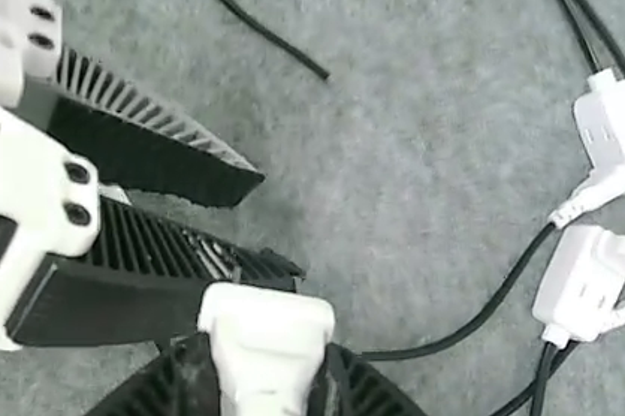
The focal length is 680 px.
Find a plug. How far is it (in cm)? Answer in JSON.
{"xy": [616, 123], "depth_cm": 30.9}
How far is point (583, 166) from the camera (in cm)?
33.5
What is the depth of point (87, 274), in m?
0.128
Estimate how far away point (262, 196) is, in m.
0.279
